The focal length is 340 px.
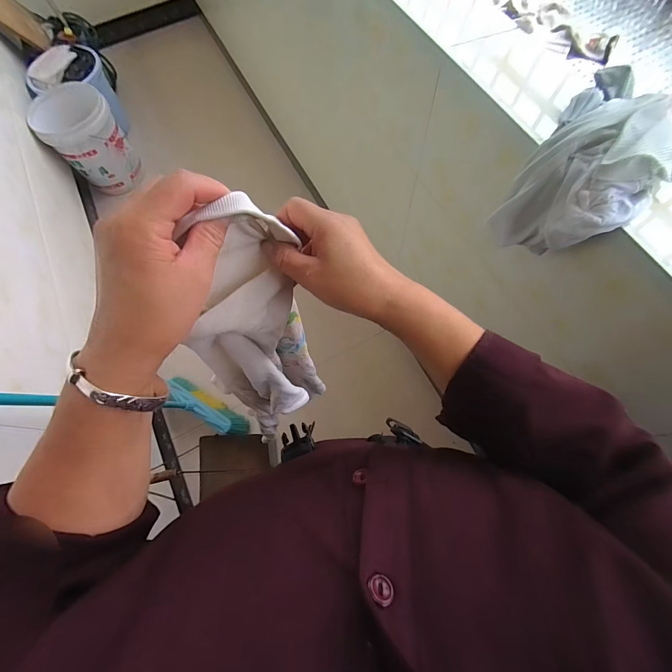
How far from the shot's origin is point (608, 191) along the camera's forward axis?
1.210 ft

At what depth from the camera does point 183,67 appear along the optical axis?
1954mm

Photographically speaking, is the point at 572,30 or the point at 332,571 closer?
the point at 332,571

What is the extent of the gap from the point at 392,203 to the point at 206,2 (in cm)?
205.6

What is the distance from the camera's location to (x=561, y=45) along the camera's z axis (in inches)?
27.26

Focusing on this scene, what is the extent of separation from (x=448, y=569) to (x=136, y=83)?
2545 millimetres

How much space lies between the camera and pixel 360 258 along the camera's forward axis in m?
0.248

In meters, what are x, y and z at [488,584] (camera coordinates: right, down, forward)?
(0.077, 0.124, 0.167)

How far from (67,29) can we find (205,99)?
63.1cm

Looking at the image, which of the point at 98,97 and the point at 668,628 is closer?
the point at 668,628

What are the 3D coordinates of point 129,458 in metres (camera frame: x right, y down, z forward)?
(-0.143, 0.085, 0.239)

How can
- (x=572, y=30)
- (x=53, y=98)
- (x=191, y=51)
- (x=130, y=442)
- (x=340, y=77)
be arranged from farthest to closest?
(x=191, y=51) > (x=53, y=98) > (x=340, y=77) > (x=572, y=30) > (x=130, y=442)

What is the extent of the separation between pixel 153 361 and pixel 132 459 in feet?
0.272

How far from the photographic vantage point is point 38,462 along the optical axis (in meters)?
0.218

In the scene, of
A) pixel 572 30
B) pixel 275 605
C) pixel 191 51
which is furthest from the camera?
pixel 191 51

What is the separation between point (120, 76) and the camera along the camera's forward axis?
184.4 cm

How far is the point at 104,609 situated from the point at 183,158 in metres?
2.297

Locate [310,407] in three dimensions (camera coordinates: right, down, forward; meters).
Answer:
(-0.096, 0.273, 1.309)

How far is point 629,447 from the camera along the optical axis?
20.9 centimetres

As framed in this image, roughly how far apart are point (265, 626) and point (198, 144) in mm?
2381

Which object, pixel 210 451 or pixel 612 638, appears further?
pixel 210 451

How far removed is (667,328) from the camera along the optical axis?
40.0 centimetres

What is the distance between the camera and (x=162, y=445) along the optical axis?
3.772 ft
